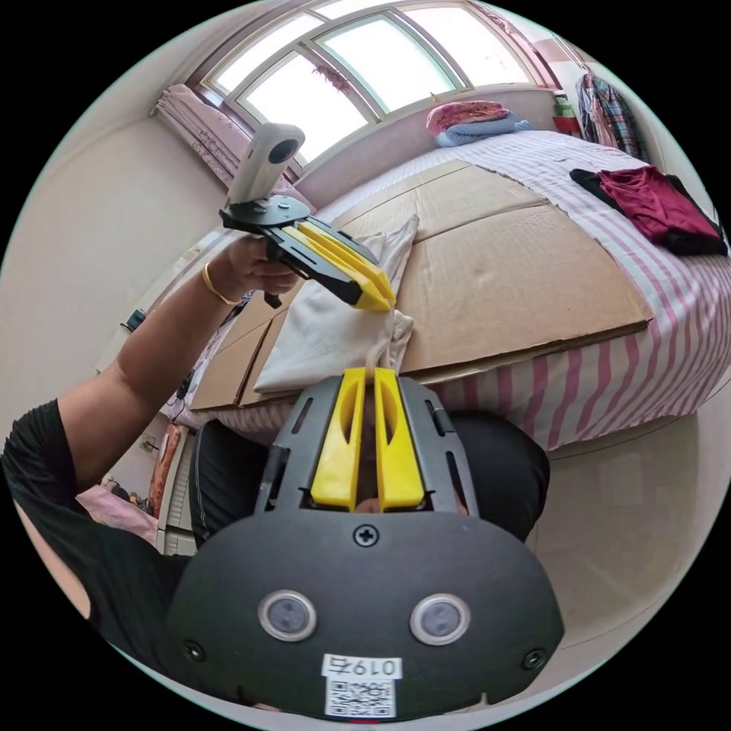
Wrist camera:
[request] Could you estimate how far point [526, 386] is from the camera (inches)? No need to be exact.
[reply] 13 inches
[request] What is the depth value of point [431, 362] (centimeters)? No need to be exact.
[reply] 40 centimeters
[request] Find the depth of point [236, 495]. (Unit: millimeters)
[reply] 828 millimeters
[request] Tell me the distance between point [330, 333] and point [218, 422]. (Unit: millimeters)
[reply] 1005 millimeters
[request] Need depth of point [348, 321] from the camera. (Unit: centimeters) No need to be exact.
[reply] 55 centimeters
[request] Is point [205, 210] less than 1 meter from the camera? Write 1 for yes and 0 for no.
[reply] 0
